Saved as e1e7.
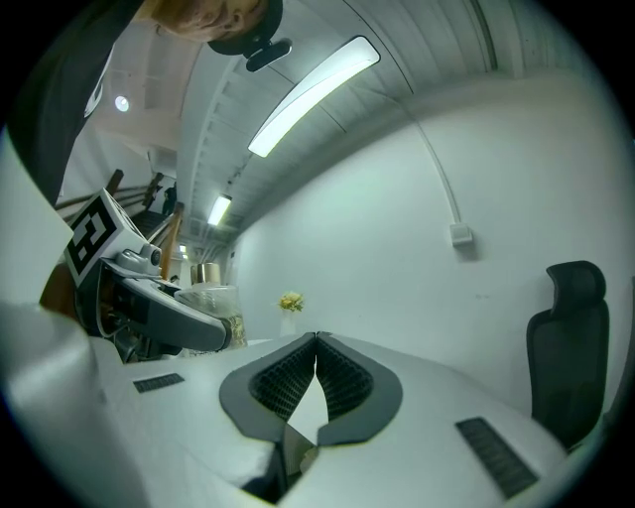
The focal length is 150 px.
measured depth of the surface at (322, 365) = 4 in
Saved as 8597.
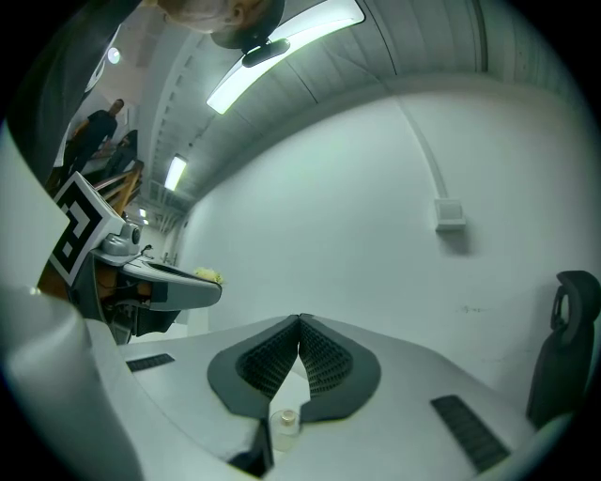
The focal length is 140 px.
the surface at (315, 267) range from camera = 21 in
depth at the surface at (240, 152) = 62 in
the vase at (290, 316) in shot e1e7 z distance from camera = 30 in
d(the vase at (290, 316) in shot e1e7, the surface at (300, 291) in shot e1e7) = 15 in
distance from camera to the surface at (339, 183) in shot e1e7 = 44 in
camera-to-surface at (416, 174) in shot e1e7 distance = 27 in
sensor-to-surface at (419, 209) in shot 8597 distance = 15 in
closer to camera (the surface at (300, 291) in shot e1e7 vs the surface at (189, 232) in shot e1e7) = The surface at (300, 291) in shot e1e7
